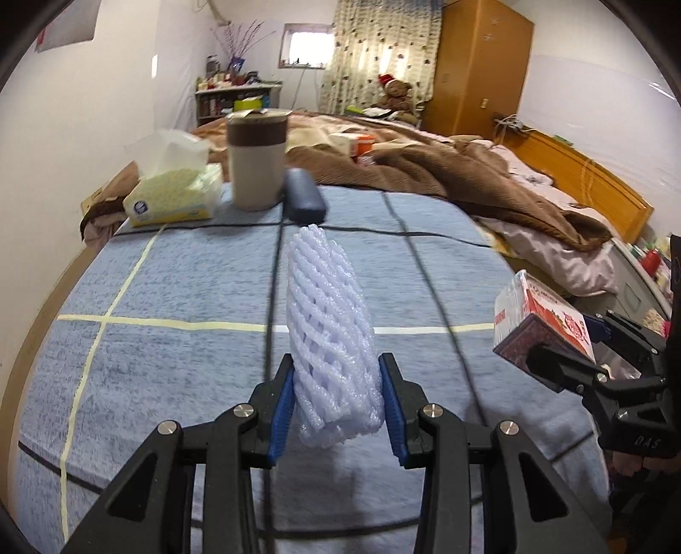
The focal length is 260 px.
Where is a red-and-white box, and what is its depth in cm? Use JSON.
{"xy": [530, 316], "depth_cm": 10.8}
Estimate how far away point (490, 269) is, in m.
0.312
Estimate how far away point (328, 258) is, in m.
0.125
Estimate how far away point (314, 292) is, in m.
0.112
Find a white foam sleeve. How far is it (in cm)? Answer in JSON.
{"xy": [336, 377], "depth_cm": 8.9}
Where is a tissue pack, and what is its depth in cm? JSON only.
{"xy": [175, 195], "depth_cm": 27.5}
